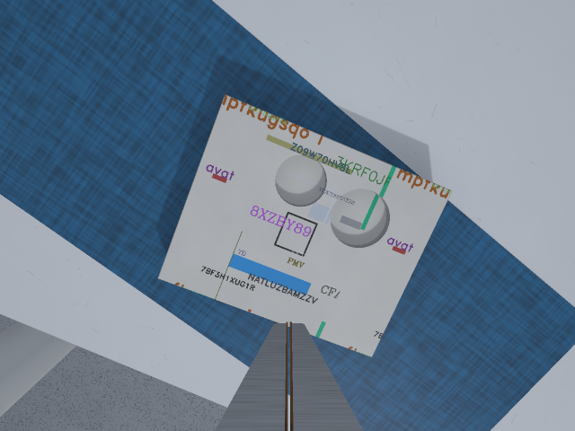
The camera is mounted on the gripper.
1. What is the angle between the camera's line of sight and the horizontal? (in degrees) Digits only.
80
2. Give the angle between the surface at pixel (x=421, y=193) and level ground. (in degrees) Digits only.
0
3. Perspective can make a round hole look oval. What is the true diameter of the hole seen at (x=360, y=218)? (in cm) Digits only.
4
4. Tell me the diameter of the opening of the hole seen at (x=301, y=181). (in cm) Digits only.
4
